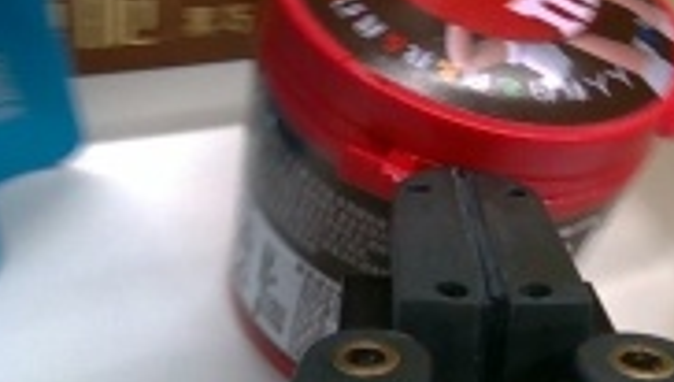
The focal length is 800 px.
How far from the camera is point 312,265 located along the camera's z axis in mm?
116

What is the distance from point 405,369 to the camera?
67mm

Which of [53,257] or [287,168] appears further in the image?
[53,257]

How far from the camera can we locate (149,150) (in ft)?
0.61

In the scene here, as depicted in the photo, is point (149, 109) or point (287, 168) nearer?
point (287, 168)

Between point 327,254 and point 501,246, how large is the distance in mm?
35

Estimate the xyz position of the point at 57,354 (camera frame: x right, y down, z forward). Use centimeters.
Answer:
(-5.0, 3.0, 14.8)

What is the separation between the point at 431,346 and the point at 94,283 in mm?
101

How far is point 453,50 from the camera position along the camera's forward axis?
0.10 metres

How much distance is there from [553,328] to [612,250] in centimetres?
12.1

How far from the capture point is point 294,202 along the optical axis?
111 mm

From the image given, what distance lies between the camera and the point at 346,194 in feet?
0.34

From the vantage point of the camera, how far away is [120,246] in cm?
16.7

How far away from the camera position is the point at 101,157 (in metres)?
0.18

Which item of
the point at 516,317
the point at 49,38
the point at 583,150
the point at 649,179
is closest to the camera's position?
the point at 516,317

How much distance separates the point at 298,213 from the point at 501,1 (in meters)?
0.04

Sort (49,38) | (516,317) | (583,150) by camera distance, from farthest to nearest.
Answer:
(49,38) > (583,150) > (516,317)

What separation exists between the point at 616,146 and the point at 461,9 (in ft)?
0.09

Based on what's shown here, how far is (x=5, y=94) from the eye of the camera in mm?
158

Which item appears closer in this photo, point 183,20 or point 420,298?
point 420,298

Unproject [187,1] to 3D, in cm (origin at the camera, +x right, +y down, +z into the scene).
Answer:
(-3.4, -4.4, 19.2)

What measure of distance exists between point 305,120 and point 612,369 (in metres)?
0.05

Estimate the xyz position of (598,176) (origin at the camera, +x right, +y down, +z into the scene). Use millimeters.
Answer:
(33, -2, 100)
